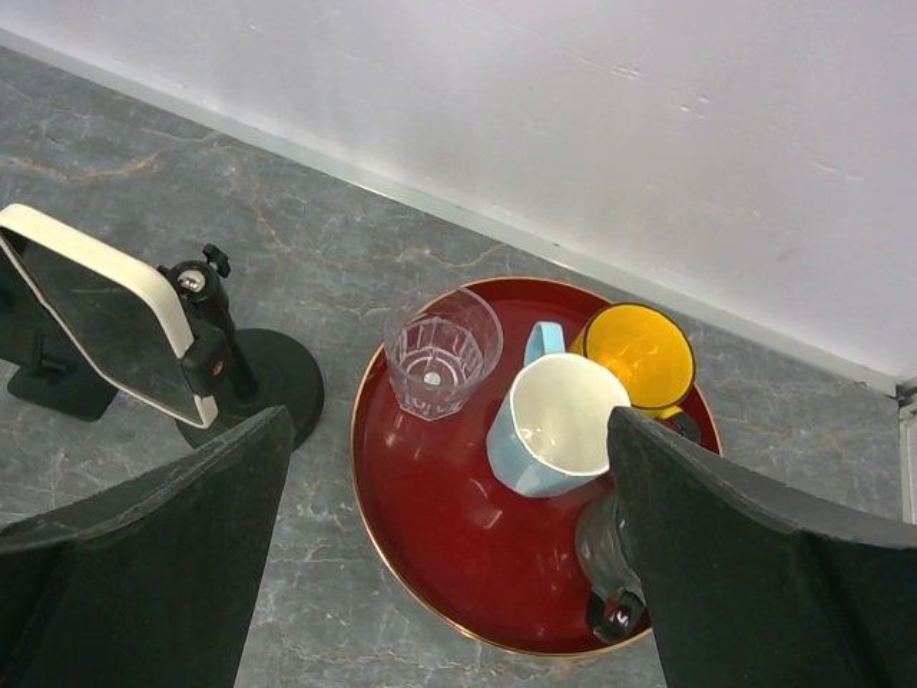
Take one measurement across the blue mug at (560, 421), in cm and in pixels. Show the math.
Actual span ≈ 10.5 cm
Edges: (528, 496), (587, 359)
Span in the image = √((587 - 528)² + (496 - 359)²) = 149 px
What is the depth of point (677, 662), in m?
0.105
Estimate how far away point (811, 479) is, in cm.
49.2
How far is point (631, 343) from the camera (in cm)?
45.0
